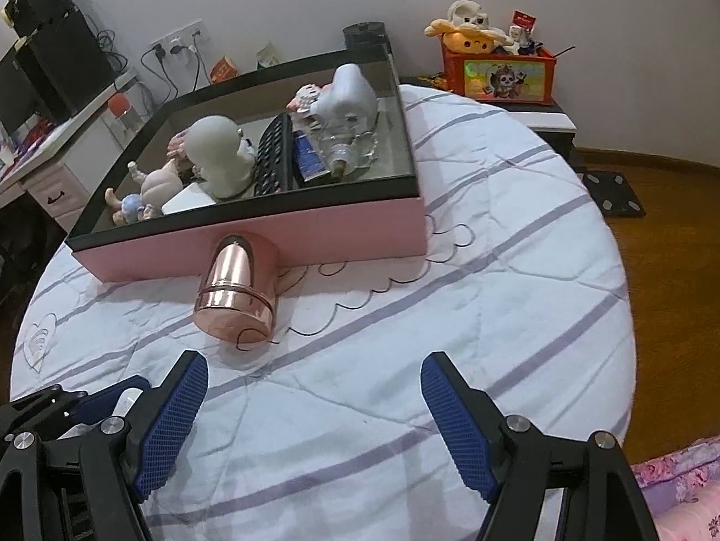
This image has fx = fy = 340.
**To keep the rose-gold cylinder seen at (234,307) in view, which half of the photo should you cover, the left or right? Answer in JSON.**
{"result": "right"}

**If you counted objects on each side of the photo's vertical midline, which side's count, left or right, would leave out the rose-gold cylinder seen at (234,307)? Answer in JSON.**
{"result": "right"}

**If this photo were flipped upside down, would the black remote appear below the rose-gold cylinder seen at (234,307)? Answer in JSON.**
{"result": "yes"}

